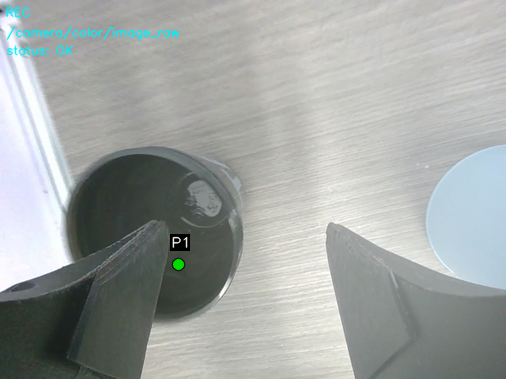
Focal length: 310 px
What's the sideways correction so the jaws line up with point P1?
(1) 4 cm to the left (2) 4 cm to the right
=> (1) 4 cm to the left
